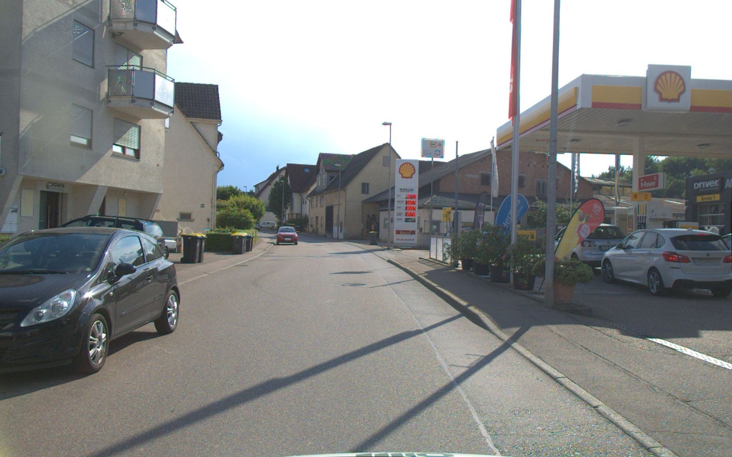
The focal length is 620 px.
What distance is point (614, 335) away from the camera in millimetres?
8599

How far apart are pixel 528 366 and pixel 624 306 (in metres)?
6.13

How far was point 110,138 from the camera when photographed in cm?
2337

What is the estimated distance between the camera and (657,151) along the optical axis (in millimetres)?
26345

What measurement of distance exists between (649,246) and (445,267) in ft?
25.0

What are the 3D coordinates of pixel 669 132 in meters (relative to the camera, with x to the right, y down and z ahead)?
(10.36, -3.07, 21.45)

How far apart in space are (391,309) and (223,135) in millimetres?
36428

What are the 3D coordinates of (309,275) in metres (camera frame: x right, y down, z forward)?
(-1.99, 1.53, 19.49)

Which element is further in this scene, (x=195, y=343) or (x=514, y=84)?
(x=514, y=84)

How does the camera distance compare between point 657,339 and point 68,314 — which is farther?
point 657,339

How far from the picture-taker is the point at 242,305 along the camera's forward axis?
12.2m

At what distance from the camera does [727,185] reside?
120ft

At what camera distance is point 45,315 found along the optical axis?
601cm

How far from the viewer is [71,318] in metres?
5.95

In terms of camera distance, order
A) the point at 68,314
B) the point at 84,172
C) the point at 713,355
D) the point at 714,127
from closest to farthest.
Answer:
the point at 68,314 < the point at 713,355 < the point at 714,127 < the point at 84,172

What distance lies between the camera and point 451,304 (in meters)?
12.5

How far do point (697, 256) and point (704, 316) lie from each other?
12.8ft

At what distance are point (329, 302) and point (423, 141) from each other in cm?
1635

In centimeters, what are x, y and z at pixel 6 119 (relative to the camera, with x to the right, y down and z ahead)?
(-1118, -308, 1882)

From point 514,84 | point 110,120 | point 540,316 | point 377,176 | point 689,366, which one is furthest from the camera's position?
point 377,176

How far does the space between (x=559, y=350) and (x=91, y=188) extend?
65.7 ft

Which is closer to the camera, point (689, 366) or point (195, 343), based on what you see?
point (689, 366)

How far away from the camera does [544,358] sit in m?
7.21
